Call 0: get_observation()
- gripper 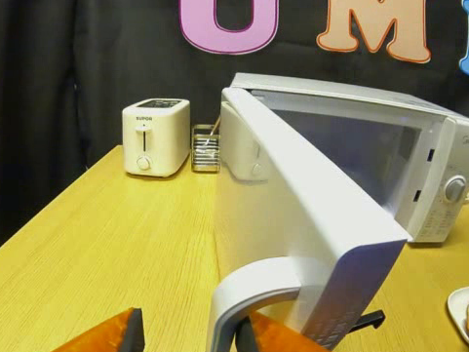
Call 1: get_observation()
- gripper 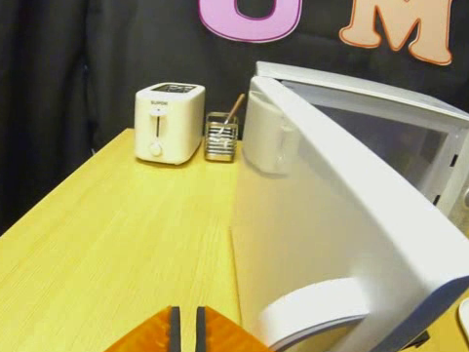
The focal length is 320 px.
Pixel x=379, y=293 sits 9.0 centimeters from the camera.
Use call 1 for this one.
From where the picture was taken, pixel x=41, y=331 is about 24.0 centimeters away.
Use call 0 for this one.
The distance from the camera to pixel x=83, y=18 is 72.3 centimeters.
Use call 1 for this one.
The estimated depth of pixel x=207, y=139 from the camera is 73.7 centimeters.
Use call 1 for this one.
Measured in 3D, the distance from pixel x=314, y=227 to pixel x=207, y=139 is 60.3 centimeters.
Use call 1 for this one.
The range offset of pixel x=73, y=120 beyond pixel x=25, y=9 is 32.1 centimeters.
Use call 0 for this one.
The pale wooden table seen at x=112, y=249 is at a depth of 42.9 centimeters.
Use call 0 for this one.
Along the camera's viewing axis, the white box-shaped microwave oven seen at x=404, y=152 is 47.2 centimeters out.
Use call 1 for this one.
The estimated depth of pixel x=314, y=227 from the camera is 15.7 centimeters.
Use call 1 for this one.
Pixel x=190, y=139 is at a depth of 68.8 centimeters.
